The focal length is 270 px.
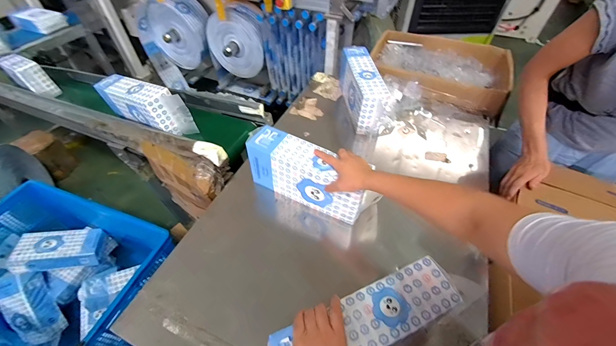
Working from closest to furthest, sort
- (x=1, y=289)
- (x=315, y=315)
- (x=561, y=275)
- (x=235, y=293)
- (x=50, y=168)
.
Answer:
(x=561, y=275) → (x=315, y=315) → (x=235, y=293) → (x=1, y=289) → (x=50, y=168)

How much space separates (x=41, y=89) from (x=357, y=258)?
5.216 feet

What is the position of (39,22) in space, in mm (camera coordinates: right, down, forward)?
(-1763, -990, 1756)

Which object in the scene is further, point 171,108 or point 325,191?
point 171,108

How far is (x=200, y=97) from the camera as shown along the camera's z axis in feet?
3.210

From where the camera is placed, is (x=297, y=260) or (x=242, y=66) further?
(x=242, y=66)

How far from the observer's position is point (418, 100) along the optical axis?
1056 mm

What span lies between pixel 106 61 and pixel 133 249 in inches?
64.19

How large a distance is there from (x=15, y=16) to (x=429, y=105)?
2578 mm

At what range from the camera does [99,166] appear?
75.08 inches

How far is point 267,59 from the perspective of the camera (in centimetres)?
174.7

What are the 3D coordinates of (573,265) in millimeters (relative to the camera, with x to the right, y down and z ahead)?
(238, 82, 240)

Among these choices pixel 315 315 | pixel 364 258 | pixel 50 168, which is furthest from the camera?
pixel 50 168

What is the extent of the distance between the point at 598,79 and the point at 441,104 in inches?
17.33

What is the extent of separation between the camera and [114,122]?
38.32 inches

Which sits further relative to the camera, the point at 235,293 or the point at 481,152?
the point at 481,152

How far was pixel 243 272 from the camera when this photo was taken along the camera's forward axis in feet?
2.022

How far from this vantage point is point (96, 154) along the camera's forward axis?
6.517 ft

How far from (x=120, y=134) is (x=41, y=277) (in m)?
0.824

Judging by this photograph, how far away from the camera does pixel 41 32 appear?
5.804 feet

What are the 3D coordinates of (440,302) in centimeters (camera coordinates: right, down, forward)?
(21.7, 21.3, 43.9)

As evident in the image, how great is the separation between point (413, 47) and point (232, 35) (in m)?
1.145

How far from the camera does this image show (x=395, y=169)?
2.998ft
